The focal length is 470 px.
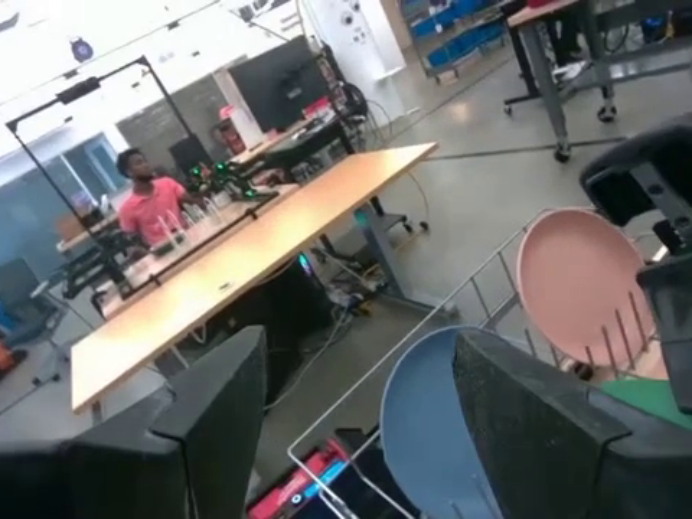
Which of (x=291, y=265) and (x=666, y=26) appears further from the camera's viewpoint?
(x=666, y=26)

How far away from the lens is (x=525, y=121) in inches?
161.40

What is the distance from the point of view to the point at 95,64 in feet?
12.339

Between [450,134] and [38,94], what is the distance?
145.79 inches

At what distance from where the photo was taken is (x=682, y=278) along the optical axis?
23.0 centimetres

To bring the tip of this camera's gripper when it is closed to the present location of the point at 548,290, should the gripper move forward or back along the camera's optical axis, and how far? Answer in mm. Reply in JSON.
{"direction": "forward", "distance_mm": 464}

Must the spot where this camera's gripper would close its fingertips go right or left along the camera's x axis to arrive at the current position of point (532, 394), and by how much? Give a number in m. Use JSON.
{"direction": "right", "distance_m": 0.026}

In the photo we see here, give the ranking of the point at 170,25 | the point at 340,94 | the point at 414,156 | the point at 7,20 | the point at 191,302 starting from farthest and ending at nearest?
the point at 170,25 > the point at 7,20 > the point at 340,94 > the point at 414,156 > the point at 191,302

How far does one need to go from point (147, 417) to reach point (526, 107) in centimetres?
486.4

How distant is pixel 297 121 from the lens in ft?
9.792

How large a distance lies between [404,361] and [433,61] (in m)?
5.752

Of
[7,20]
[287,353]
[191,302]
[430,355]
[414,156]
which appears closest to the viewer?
[430,355]

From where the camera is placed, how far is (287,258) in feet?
5.923

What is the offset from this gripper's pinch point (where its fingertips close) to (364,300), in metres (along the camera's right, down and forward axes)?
(0.098, 0.222, 2.649)

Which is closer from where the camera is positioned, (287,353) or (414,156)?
(414,156)

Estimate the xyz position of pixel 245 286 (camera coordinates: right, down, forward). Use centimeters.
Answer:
(-37.5, 9.9, 172.2)

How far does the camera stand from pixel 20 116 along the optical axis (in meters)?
2.538

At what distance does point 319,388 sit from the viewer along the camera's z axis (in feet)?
7.417

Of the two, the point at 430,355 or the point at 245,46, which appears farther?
the point at 245,46

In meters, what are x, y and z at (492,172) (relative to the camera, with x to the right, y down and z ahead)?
(1.089, -0.652, 3.564)

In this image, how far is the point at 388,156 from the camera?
231.1cm

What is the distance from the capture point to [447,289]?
2.535 metres

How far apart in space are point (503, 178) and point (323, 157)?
1.299 m

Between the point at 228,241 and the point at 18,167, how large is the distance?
2791 millimetres

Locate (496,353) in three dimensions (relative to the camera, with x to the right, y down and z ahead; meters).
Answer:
(0.029, 0.018, 0.091)

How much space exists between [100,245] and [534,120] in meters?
3.502

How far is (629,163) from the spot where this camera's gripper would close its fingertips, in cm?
19.0
